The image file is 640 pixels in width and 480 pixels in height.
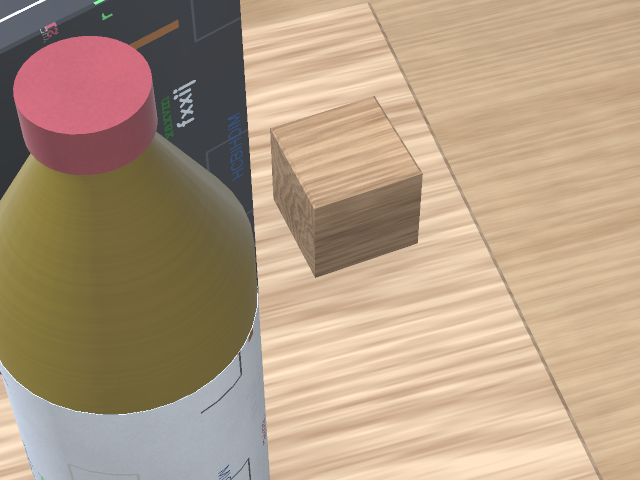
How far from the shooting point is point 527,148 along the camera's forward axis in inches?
57.67

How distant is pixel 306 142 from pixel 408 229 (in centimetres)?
5.0

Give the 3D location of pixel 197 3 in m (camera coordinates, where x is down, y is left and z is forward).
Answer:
(-0.065, 0.034, 0.405)

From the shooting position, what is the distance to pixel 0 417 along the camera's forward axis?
19.43 inches

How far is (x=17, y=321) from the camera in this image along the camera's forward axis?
34.4cm

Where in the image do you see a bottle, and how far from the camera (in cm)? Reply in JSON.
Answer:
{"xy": [124, 286], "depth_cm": 33.5}

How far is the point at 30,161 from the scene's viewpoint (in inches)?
13.24

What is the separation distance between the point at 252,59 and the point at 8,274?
0.274 meters

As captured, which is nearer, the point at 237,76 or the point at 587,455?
the point at 237,76

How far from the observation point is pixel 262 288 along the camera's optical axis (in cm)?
52.7

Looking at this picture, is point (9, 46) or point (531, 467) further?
point (531, 467)

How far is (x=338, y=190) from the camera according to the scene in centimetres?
50.2

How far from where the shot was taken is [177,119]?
1.417 ft

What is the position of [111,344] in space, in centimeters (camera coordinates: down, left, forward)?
(2.4, 4.8, 34.0)

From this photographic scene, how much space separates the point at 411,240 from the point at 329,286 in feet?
0.115

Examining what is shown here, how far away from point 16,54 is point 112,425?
0.097 m

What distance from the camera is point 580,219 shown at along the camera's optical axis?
140.7 centimetres

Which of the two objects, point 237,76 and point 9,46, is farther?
point 237,76
